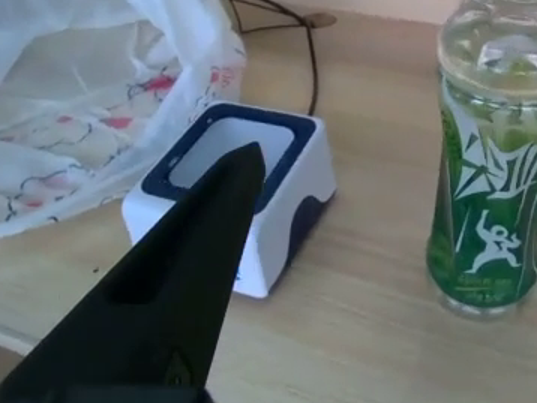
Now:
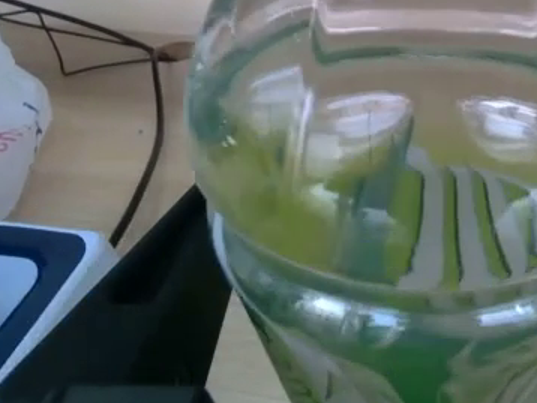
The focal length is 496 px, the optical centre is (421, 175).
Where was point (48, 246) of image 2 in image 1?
[296, 123]
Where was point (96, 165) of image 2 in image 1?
[277, 94]
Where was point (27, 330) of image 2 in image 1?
[295, 158]
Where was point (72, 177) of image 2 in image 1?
[263, 101]
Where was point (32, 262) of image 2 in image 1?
[289, 129]
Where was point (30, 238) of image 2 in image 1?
[284, 118]
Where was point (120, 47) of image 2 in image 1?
[278, 14]
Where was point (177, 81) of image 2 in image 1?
[322, 42]
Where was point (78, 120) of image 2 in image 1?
[259, 65]
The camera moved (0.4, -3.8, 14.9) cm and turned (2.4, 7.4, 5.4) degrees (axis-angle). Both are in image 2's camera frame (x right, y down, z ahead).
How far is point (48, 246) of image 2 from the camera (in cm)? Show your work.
Match in image 1: (296, 123)
Lens distortion: small
Without the rotation = (296, 123) rotated by (-2.4, -7.4, -5.4) degrees = (222, 158)
Disparity in x = 222 - 48 = 174 px
Pixels from centre = 222 - 421 = -199 px
Depth = (focal length * move right - pixels from centre * move ahead) / disparity = (496 * 0.4 - (-199) * 14.9) / 174 = (198.4 - (-2965.1)) / 174 = 3163.5 / 174 = 18.2 cm
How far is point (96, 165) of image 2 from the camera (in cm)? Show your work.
Match in image 1: (277, 94)
Lens distortion: small
Without the rotation = (277, 94) rotated by (-2.4, -7.4, -5.4) degrees = (199, 129)
Disparity in x = 199 - 96 = 103 px
Pixels from centre = 199 - 421 = -222 px
Depth = (focal length * move right - pixels from centre * move ahead) / disparity = (496 * 0.4 - (-222) * 14.9) / 103 = (198.4 - (-3307.8)) / 103 = 3506.2 / 103 = 34.0 cm
